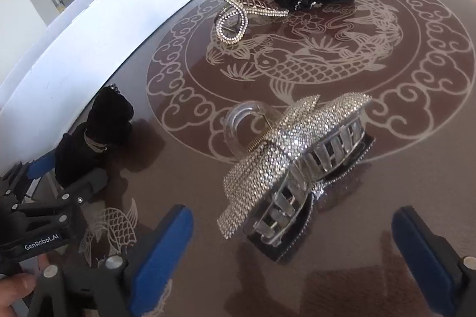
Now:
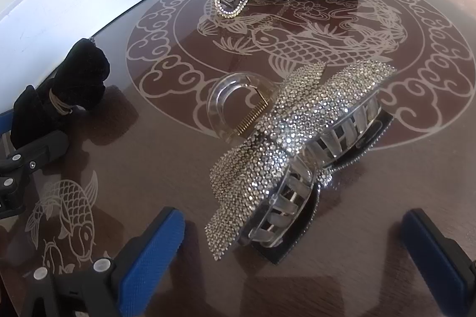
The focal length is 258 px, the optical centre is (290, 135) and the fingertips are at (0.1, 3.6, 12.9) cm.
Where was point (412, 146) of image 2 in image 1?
[400, 154]
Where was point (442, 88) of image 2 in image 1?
[436, 88]
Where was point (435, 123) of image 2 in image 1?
[426, 128]
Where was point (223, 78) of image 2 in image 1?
[232, 108]
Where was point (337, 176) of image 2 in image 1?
[328, 188]
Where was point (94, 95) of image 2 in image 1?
[123, 134]
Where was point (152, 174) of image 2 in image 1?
[180, 196]
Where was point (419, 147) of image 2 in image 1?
[407, 155]
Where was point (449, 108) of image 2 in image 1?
[442, 109]
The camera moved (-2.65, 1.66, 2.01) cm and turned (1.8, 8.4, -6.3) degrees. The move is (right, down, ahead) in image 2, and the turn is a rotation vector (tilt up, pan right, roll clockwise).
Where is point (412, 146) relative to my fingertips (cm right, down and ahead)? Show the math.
Same point in image 1: (400, 154)
Lens distortion: significant, but it mostly cancels in the depth
Without the rotation = (400, 154) rotated by (-1.8, -8.4, 6.3) degrees = (355, 170)
Disparity in x = 355 − 412 = -57 px
Pixels from centre = 355 − 290 = 65 px
Depth = (focal length × move right − pixels from centre × move ahead) / disparity = (258 × (-2.65) − 65 × 2.01) / (-57) = (-683.7 − 130.65) / (-57) = -814.35 / (-57) = 14.3 cm
Right of the camera ≈ 7.3 cm
Down from the camera ≈ 0.6 cm
Offset = (right, down, depth) − fingertips = (7.3, 0.6, 14.3) − (0.1, 3.6, 12.9) = (7.2, -3.0, 1.4) cm
If I closed now, would that point be between the fingertips? no
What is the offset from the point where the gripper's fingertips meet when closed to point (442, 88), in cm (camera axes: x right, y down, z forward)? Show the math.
Same point in image 1: (436, 88)
Lens distortion: too large to triangulate
Depth ≈ 16.8 cm
Right of the camera ≈ 11.4 cm
Down from the camera ≈ -3.6 cm
Offset = (right, down, depth) − fingertips = (11.4, -3.6, 16.8) − (0.1, 3.6, 12.9) = (11.3, -7.2, 3.9) cm
If I closed now, would that point be between the fingertips? no
